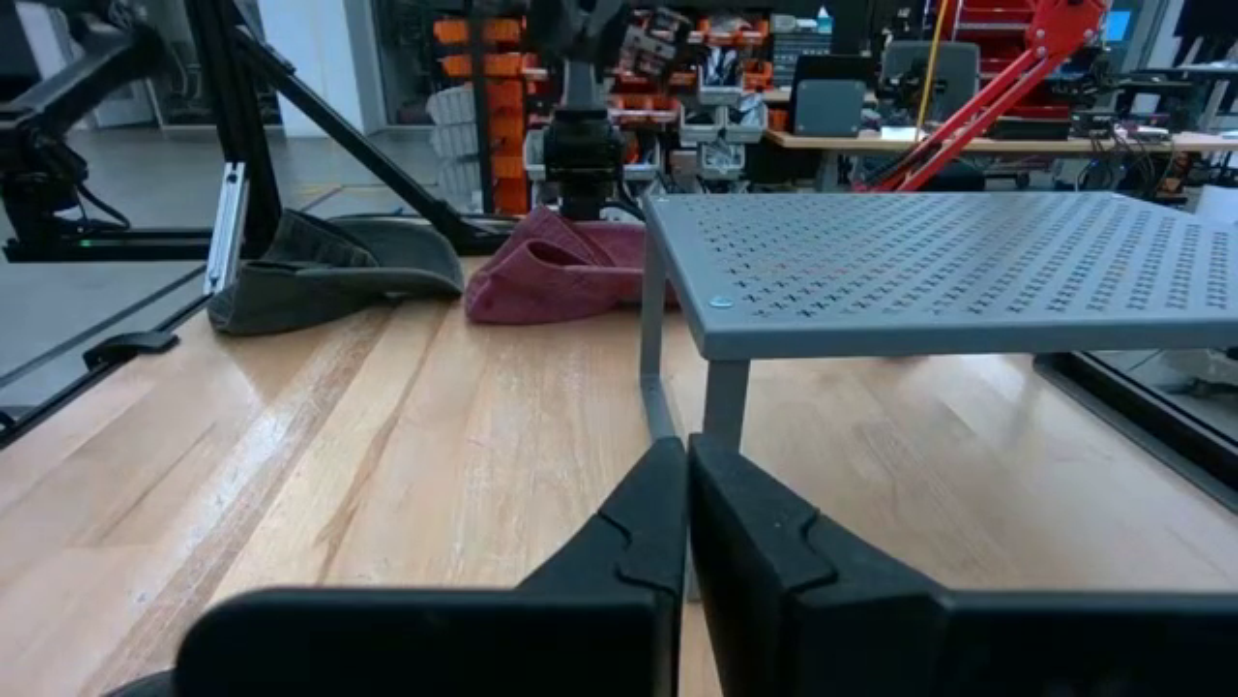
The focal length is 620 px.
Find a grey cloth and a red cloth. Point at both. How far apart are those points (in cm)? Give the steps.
Grey cloth: pixel (345, 281), depth ≈ 57.6 cm
Red cloth: pixel (561, 273), depth ≈ 55.8 cm
Difference across the image ≈ 20.3 cm
Depth difference = 57.6 - 55.8 = 1.8 cm
Distance = sqrt(difference across the image^2 + depth difference^2) = sqrt(20.3^2 + 1.8^2) = 20.4 cm
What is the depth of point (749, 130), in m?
2.551
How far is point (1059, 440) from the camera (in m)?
0.407
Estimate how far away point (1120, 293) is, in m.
0.252
